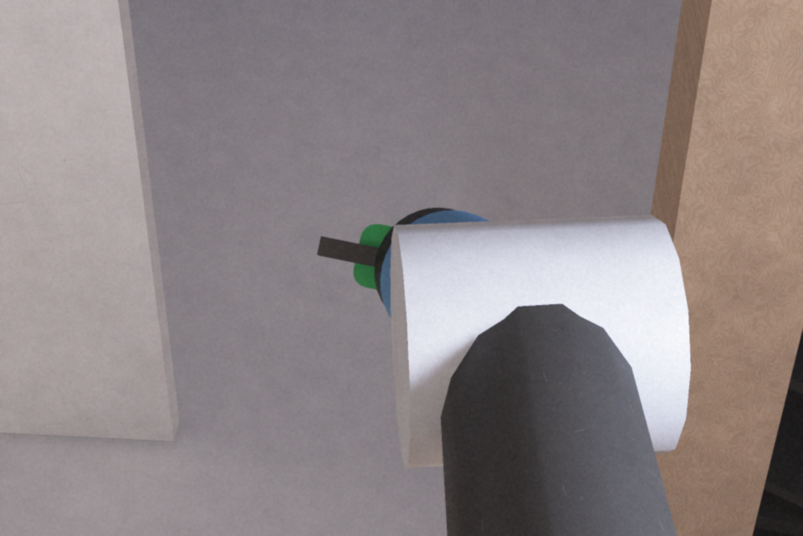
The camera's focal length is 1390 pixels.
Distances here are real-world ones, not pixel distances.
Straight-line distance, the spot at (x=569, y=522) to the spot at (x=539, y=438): 3.7 centimeters.
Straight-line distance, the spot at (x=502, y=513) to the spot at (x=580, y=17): 284.1 centimeters.
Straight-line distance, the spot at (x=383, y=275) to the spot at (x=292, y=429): 146.3 centimeters.
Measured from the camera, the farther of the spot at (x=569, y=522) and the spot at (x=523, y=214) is the spot at (x=523, y=214).
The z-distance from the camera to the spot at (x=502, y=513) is 38.9 centimeters.
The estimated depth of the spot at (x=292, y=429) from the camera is 207.6 centimeters.
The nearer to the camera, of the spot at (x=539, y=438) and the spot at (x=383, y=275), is the spot at (x=539, y=438).
